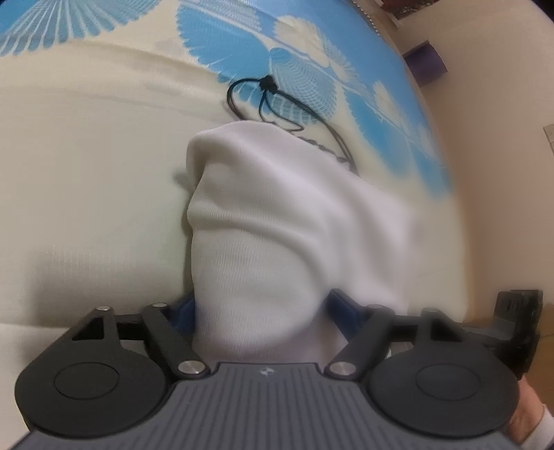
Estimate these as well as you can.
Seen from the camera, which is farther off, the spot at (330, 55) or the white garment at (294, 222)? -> For the spot at (330, 55) versus the white garment at (294, 222), the deeper object is the spot at (330, 55).
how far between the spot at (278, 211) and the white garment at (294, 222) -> The spot at (278, 211) and the white garment at (294, 222) are 0.9cm apart.
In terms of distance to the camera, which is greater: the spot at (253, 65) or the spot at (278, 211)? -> Between the spot at (253, 65) and the spot at (278, 211), the object deeper in the scene is the spot at (253, 65).
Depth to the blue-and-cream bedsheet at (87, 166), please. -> In camera coordinates, the blue-and-cream bedsheet at (87, 166) has a depth of 13.1cm.
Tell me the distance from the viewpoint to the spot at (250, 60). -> Measured from the camera, the spot at (250, 60) is 25.6cm away.
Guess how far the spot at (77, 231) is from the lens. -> The spot at (77, 231) sits 12.1cm from the camera.
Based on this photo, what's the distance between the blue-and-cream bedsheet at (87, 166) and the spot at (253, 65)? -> The 3D distance between the blue-and-cream bedsheet at (87, 166) and the spot at (253, 65) comes to 22.0cm.
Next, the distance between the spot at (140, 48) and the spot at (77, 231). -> The segment joining the spot at (140, 48) and the spot at (77, 231) has a length of 17.0cm.
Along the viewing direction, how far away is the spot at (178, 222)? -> The picture puts the spot at (178, 222) at a depth of 16.6cm.
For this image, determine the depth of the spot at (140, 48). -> In camera coordinates, the spot at (140, 48) has a depth of 16.7cm.
